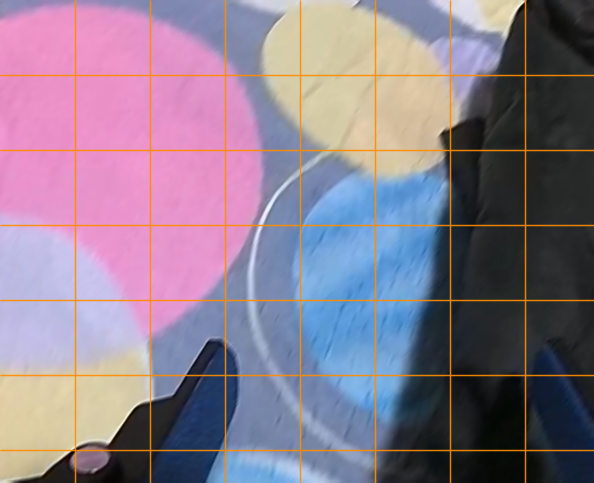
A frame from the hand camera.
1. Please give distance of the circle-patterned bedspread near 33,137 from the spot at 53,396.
approx. 3.5 inches
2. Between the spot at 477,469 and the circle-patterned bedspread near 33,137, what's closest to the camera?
the spot at 477,469
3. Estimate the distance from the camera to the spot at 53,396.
approx. 5.5 inches
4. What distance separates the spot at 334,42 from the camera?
approx. 9.8 inches
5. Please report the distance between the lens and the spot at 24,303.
approx. 5.9 inches
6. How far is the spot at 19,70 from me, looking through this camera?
approx. 7.2 inches
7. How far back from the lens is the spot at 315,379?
approx. 6.7 inches
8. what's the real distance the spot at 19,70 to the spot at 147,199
approx. 3.0 inches
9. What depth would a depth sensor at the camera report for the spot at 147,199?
approx. 7.1 inches
